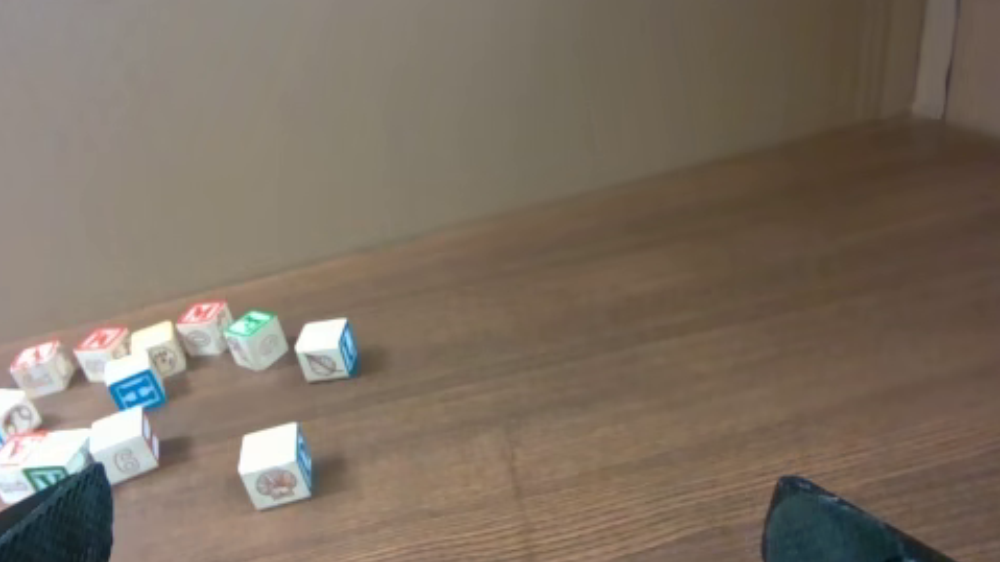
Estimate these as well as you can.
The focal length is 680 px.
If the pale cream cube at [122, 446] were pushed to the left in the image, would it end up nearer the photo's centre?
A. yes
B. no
B. no
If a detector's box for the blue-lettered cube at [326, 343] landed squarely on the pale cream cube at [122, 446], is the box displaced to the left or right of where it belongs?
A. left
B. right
A. left
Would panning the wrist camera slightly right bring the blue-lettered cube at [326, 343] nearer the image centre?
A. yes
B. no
B. no
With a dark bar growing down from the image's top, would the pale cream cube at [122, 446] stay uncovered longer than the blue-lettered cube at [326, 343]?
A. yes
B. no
A. yes
